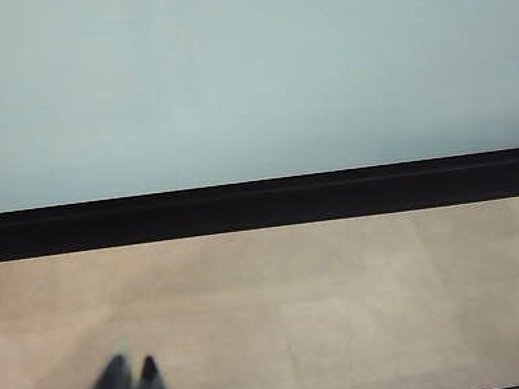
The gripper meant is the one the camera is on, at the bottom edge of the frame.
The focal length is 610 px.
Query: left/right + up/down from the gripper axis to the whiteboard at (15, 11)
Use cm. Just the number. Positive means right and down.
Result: -9.6, 3.0
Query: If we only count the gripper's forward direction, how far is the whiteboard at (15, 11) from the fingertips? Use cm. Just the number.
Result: 28.3
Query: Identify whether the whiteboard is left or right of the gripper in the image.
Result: left
